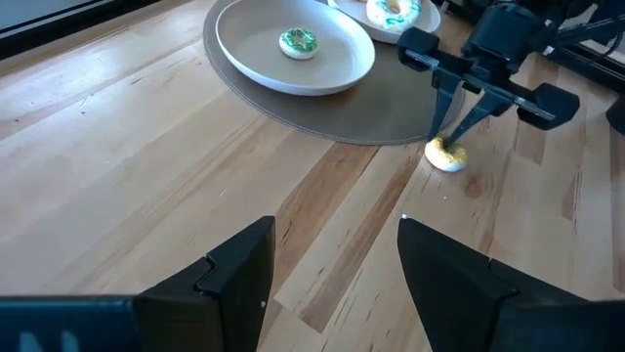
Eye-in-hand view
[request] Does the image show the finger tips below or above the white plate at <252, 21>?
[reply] below
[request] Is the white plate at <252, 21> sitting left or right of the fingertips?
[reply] left
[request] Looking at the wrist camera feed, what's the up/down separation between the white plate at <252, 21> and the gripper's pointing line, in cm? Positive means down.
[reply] -11.0
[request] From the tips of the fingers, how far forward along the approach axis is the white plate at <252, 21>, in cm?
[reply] 36.9
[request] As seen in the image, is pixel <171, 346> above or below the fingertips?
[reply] below
